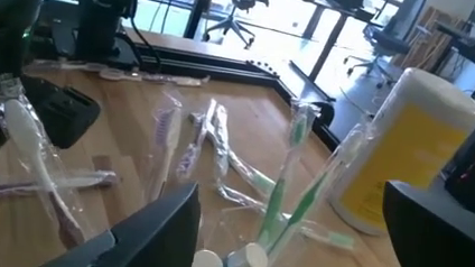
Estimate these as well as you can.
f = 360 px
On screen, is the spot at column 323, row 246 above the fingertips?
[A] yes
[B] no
[B] no
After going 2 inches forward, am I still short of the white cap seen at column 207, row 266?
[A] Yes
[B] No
[A] Yes
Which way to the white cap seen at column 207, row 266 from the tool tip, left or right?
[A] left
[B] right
[A] left
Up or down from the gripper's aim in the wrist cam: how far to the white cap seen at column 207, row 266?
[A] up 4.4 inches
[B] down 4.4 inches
[B] down 4.4 inches
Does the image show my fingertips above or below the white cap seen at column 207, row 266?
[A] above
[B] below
[A] above
